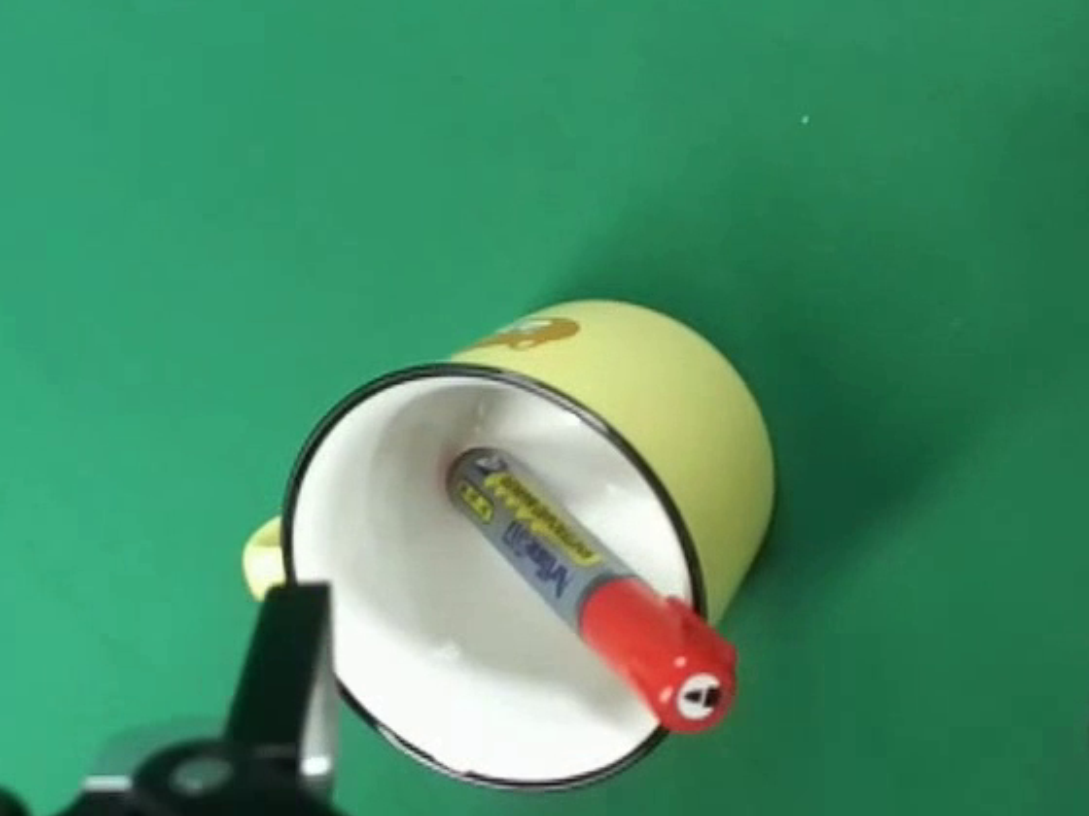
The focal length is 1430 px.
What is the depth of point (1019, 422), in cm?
32.5
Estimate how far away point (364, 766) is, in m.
0.45
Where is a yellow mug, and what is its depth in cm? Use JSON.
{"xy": [594, 387], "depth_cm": 28.8}
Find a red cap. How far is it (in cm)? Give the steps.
Pixel: (646, 630)
Edge pixels: (629, 683), (698, 614)
Size in the image = √((698 − 629)² + (683 − 614)²) = 98 px
Physical size ≈ 1.8 cm
Depth = focal length × physical size ÷ size in the image = 1430 × 1.8 ÷ 98 = 26.3 cm
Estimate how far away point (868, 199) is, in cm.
32.3
